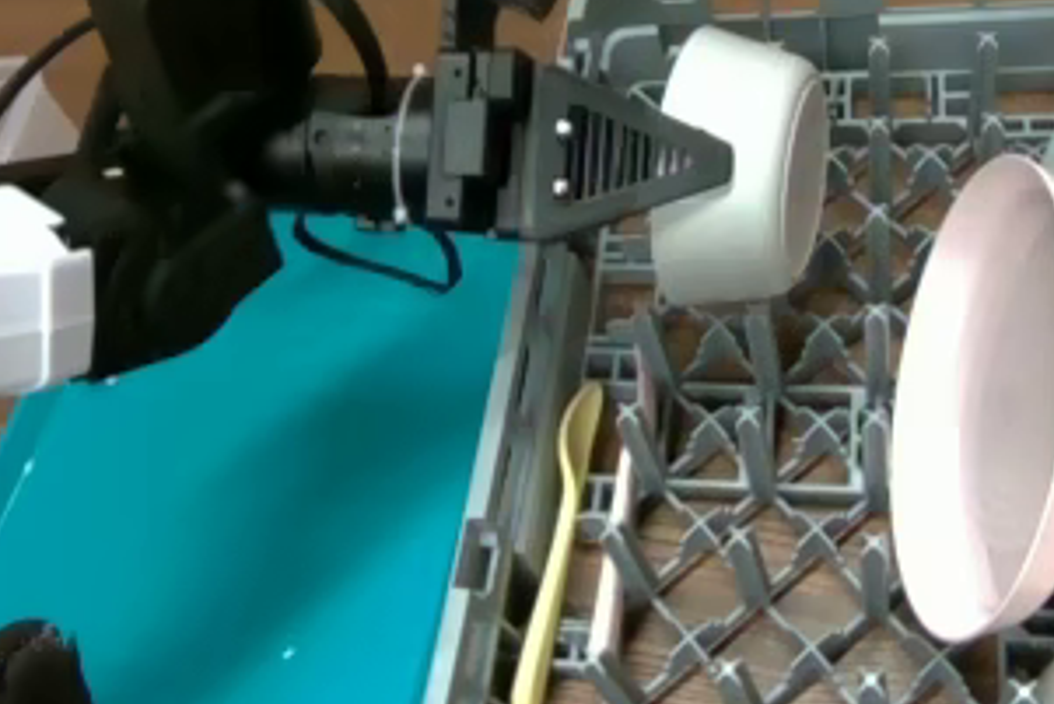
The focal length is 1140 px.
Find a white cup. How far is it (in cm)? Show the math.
Location: (737, 236)
Endpoints: (729, 300), (752, 42)
Apparent size = sqrt((752 - 729)^2 + (300 - 42)^2) = 259 px
Physical size ≈ 10.5 cm
Distance from the camera = focal length * physical size / apparent size = 1140 * 10.5 / 259 = 46.2 cm
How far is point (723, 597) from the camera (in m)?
0.523
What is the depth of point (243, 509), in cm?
60.9
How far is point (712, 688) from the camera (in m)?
0.501
